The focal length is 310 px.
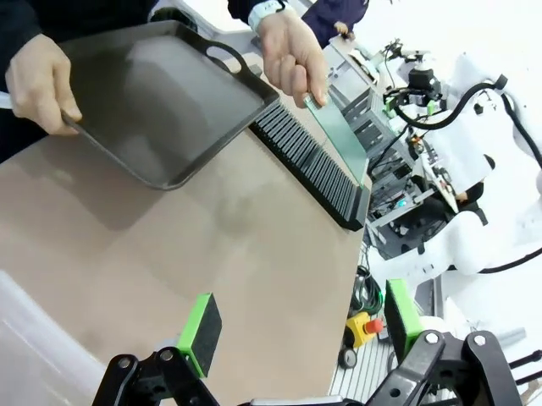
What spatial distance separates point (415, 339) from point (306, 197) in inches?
24.10

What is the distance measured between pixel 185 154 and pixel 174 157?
2.0 centimetres

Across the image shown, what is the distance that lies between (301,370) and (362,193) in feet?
1.756

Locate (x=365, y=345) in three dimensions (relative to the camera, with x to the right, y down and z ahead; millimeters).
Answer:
(275, 403, 808)

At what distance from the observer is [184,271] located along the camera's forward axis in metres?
0.408

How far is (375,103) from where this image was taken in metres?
2.478

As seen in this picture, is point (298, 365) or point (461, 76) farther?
point (461, 76)

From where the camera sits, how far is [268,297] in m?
0.487

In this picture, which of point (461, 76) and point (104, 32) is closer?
point (104, 32)

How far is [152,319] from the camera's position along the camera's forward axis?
34.2 cm

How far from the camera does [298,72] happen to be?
1.172 feet

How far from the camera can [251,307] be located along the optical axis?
1.487 ft

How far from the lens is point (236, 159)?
23.83 inches

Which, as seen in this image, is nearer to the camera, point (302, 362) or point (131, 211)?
point (131, 211)

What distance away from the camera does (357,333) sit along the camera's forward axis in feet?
2.396

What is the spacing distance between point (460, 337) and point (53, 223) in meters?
1.442

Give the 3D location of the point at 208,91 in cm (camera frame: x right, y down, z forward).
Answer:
(-11.1, -20.7, 51.5)
